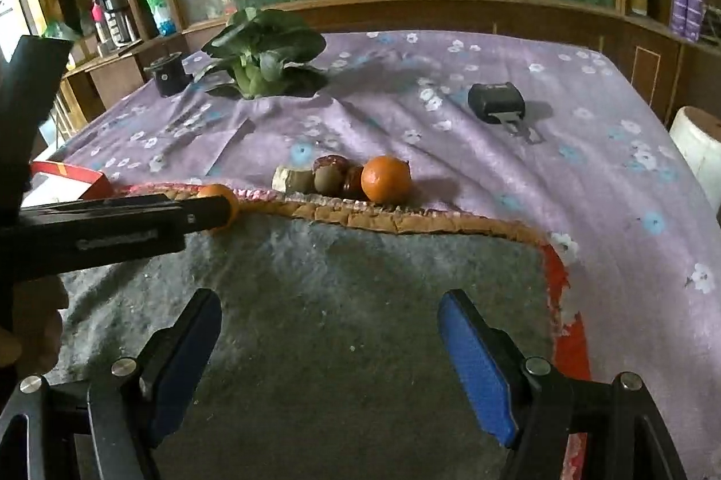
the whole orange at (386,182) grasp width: 3.4 cm.
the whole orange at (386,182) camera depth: 22.9 cm.
